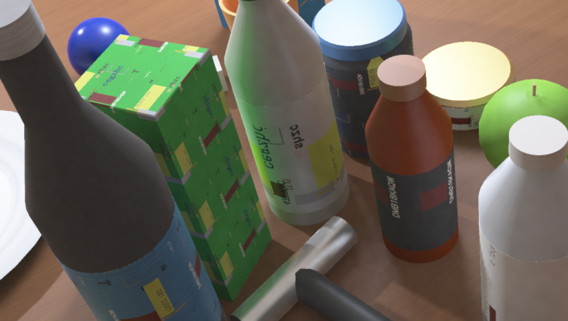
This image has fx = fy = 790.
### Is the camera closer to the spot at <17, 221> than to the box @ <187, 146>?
no

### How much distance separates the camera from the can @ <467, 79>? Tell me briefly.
66.3 cm or so.

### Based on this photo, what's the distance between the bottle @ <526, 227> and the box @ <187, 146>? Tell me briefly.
Straight line: 20.8 cm.

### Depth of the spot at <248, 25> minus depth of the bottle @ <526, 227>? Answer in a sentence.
I'd say 8.4 cm.

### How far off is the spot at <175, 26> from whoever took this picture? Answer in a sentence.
The depth is 86.7 cm.

